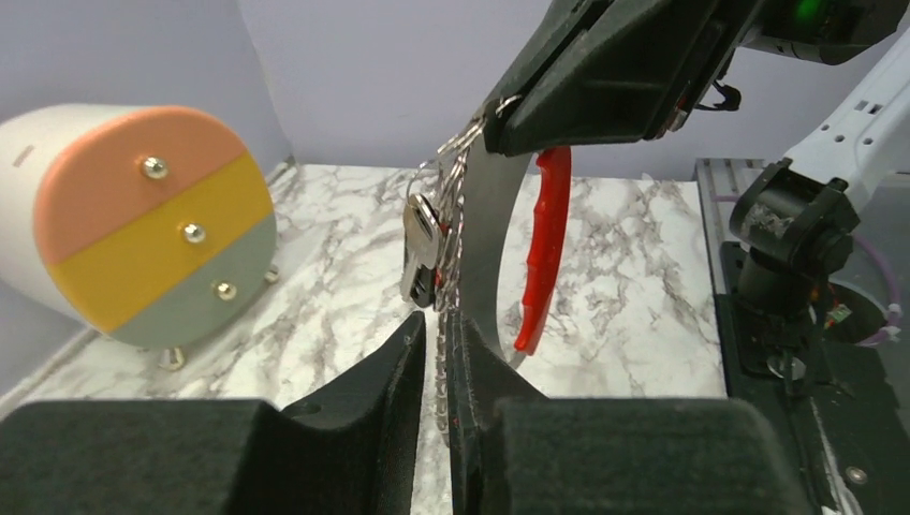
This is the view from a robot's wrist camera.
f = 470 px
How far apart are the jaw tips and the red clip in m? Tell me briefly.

0.087m away.

